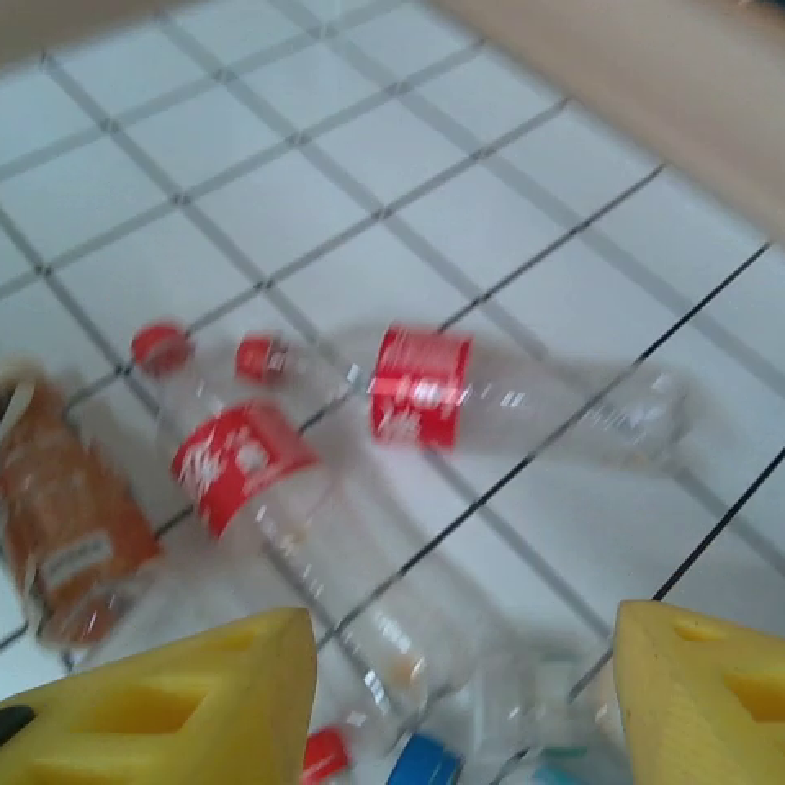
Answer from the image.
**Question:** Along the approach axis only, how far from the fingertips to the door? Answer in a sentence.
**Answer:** The camera can't see the door from here.

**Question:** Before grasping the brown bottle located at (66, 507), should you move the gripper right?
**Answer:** No.

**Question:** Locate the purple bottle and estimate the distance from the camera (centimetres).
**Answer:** I don't see the purple bottle anywhere in the frame.

